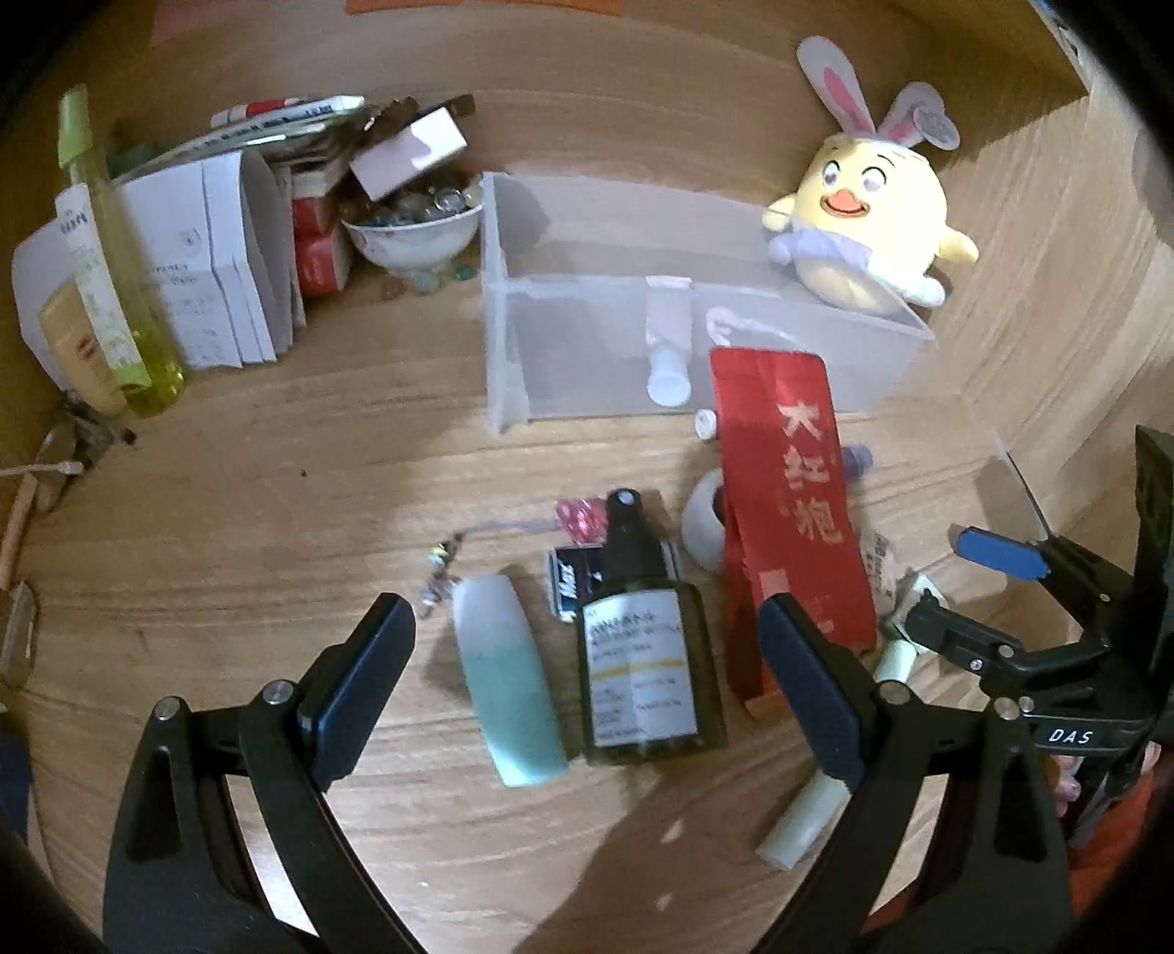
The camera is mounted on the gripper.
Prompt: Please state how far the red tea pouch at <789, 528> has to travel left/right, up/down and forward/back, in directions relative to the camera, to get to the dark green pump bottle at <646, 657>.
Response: left by 5.6 cm, down by 3.0 cm, back by 3.5 cm

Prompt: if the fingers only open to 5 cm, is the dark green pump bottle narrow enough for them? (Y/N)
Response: Y

